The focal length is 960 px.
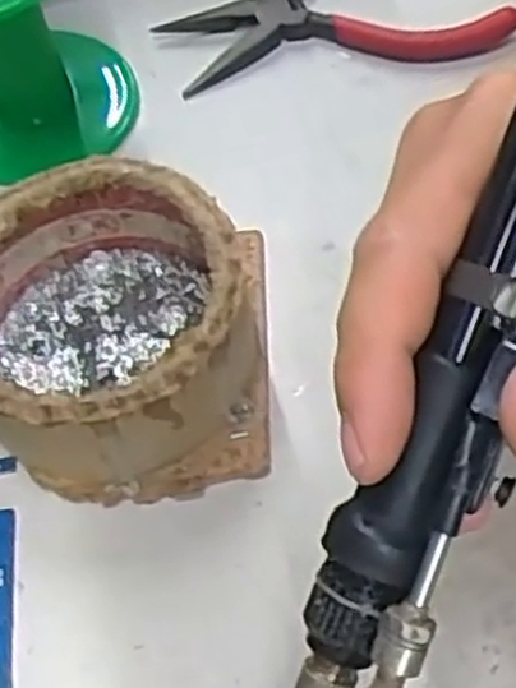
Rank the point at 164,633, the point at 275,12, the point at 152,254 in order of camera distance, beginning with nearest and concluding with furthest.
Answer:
the point at 164,633 < the point at 152,254 < the point at 275,12

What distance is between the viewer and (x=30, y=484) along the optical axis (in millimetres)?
284

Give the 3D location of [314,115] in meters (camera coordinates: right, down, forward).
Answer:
(0.021, -0.082, 0.349)

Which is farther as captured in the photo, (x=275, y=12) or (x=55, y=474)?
(x=275, y=12)

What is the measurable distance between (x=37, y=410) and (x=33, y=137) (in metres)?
0.134

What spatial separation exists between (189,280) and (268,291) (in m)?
0.025

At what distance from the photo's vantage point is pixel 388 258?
0.186 metres

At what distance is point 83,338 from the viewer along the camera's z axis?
0.304m

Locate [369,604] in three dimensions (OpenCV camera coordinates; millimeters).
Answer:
(23, 52, 190)

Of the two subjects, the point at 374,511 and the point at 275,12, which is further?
the point at 275,12

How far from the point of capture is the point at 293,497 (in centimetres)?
27.5

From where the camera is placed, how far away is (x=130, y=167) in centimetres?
28.4

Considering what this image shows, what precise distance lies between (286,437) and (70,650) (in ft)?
0.269

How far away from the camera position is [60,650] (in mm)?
260

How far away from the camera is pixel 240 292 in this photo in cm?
26.1

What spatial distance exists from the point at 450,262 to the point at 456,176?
1.8cm

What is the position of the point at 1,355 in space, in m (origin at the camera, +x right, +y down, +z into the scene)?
(-0.076, 0.004, 0.303)

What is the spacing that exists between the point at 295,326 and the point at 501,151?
0.406ft

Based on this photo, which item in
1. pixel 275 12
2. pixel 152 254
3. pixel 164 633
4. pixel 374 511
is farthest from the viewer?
pixel 275 12

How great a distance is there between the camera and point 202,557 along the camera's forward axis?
27.0 centimetres

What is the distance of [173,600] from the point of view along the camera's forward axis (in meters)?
0.264

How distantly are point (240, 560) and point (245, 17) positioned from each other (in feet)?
0.668
